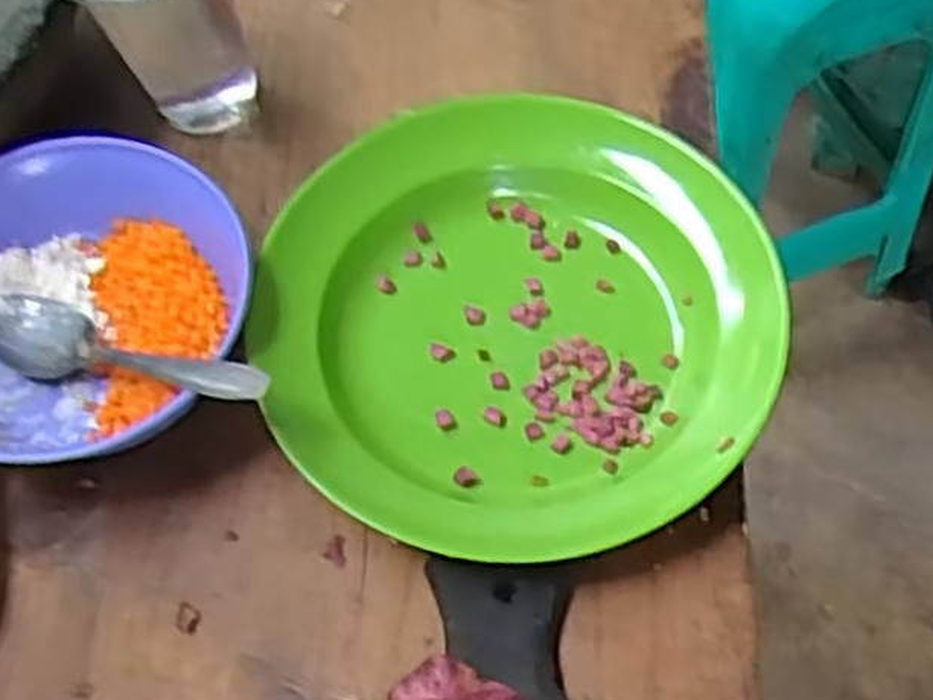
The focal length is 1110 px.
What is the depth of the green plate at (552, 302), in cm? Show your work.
Endpoints: (243, 336), (792, 336)
Real size ≈ 22.6 cm
Apparent size = 792 - 243 = 549 px
Depth = focal length * real size / apparent size = 1110 * 22.6 / 549 = 45.7 cm
